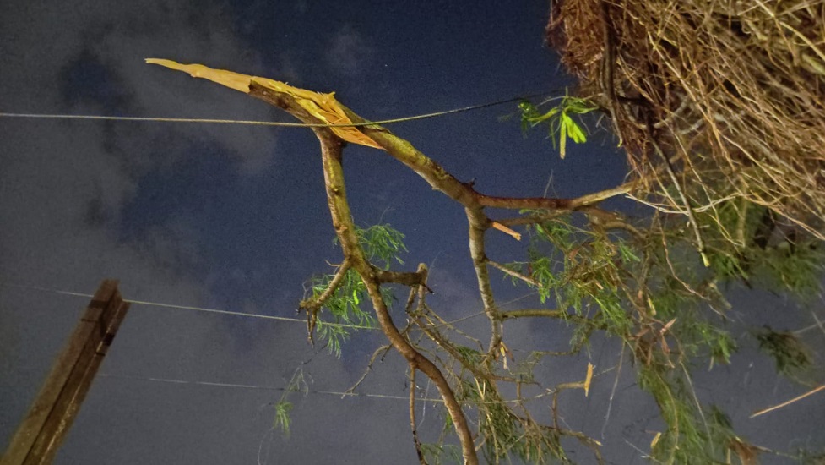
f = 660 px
What depth would a depth sensor at the camera report for the yellow wood shard at <300, 95>? Answer: 6 ft
How long is the yellow wood shard at <300, 95> in reality? Answer: 2 ft
